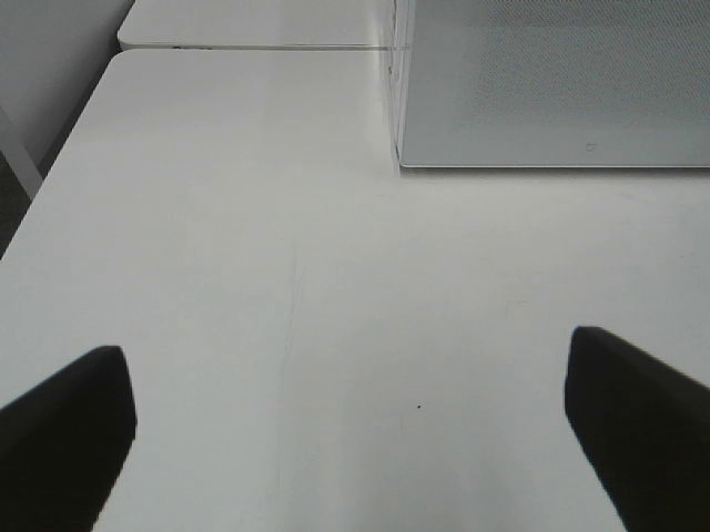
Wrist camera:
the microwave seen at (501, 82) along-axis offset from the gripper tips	0.36 meters
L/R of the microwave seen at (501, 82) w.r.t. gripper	right
